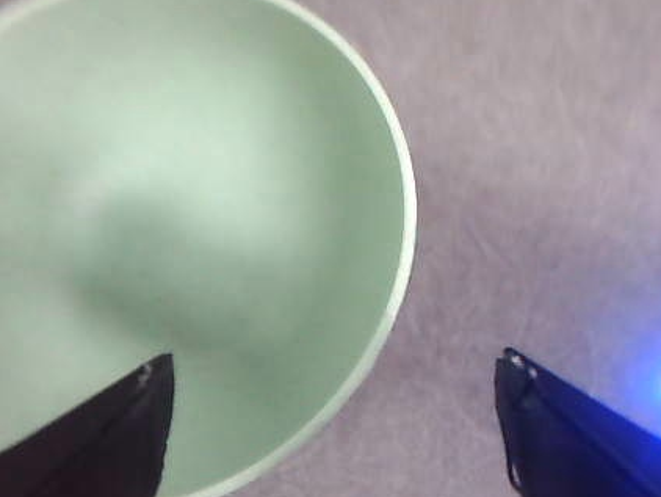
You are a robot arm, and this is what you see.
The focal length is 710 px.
Which one is closer to the lens, the point at (249,235) or the point at (542,388), in this image?
[A] the point at (542,388) [B] the point at (249,235)

[A]

Which one is closer to the lens, the point at (149,416) or the point at (292,135), in this image?
[A] the point at (149,416) [B] the point at (292,135)

[A]

How far is the point at (292,135) to the point at (542,388)?
[A] 181 mm [B] 97 mm

[A]

depth from camera for the point at (191,367)
[A] 278 mm [B] 182 mm

[A]

Between the point at (191,367) and the point at (149,416), what's the distance?
[A] 122 mm [B] 53 mm [C] 80 mm [D] 186 mm

[D]

Find the real distance, not the image one, between the point at (453,483) and the point at (409,422).
[A] 10 mm [B] 49 mm [C] 17 mm [D] 29 mm

[D]

